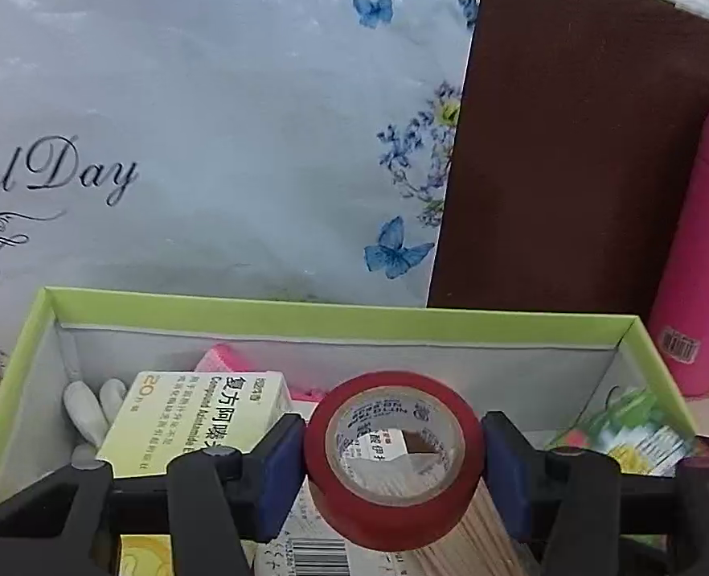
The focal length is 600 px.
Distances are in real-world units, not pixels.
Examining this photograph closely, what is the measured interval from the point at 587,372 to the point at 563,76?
153mm

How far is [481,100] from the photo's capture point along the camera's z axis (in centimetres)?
28.2

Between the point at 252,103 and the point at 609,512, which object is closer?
the point at 609,512

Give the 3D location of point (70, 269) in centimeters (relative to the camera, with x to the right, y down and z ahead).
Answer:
(-14.5, -0.9, 28.1)

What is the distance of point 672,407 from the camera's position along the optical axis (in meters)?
0.23

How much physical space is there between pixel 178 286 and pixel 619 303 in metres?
0.28

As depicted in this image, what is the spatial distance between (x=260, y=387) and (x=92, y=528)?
5.76 inches

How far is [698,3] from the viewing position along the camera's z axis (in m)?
0.29

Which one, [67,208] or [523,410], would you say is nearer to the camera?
[67,208]

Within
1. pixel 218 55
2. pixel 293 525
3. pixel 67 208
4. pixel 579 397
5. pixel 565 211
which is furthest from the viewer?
pixel 565 211

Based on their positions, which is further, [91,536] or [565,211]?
[565,211]

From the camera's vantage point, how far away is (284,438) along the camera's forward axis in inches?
5.11

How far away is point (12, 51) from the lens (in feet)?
0.71

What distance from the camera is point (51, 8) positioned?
211 mm

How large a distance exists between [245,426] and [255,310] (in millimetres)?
58

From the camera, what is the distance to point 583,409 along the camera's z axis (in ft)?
1.01

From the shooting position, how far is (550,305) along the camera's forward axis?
0.37m

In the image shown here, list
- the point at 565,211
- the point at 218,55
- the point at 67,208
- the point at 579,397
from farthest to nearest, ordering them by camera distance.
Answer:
the point at 565,211 → the point at 579,397 → the point at 67,208 → the point at 218,55

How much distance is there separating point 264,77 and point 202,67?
0.03 meters

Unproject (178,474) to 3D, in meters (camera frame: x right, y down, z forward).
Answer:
(-0.030, 0.031, 0.095)

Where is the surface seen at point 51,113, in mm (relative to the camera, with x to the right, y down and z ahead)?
(-137, -77, 236)

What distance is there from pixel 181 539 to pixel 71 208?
0.761 feet

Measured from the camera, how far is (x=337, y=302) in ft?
1.07
